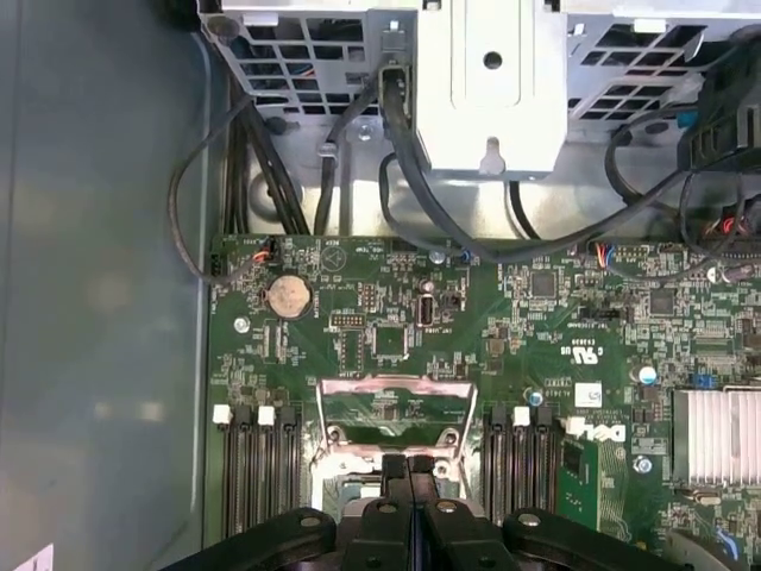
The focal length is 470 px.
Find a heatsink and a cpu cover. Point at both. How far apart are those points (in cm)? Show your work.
Heatsink: at (719, 434), depth: about 21.6 cm
Cpu cover: at (398, 386), depth: about 22.8 cm
Offset in the image plane: about 15.0 cm
Depth offset = 22.8 - 21.6 = 1.2 cm
Total distance = sqrt(offset in the image plane^2 + depth offset^2) = sqrt(15.0^2 + 1.2^2) = 15.0 cm
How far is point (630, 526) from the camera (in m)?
0.224
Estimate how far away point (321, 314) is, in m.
0.229
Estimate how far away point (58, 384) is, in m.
0.124
